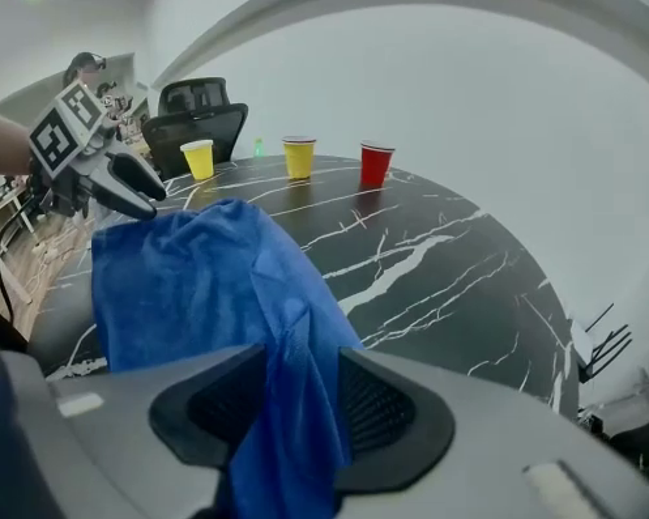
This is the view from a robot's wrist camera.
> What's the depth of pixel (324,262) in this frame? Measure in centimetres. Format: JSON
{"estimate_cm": 21}
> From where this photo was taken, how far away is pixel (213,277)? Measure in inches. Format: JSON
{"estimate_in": 7}
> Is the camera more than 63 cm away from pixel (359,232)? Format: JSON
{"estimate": false}
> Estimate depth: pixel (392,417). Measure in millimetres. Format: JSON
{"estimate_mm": 67}
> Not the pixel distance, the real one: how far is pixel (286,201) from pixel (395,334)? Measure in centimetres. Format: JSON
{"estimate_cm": 26}
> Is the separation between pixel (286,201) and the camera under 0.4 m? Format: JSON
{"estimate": true}
